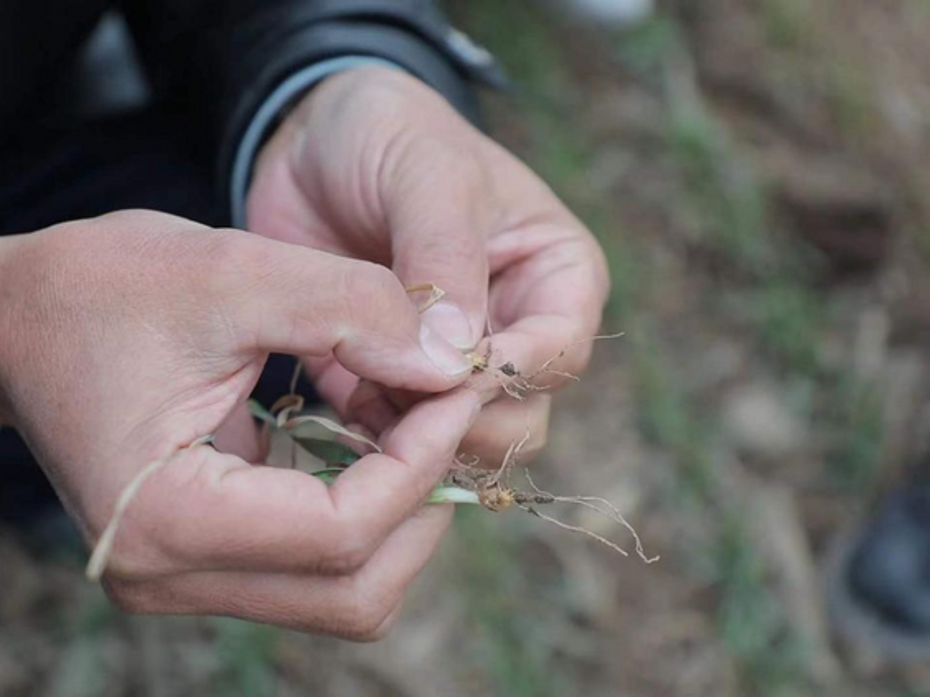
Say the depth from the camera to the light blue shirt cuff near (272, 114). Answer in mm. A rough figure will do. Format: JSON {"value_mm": 546}
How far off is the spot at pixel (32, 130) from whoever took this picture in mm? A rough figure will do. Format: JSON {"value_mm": 637}
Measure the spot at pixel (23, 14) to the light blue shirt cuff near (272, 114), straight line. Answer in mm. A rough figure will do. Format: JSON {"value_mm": 102}
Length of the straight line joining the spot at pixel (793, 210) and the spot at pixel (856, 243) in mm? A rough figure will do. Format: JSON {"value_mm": 34}
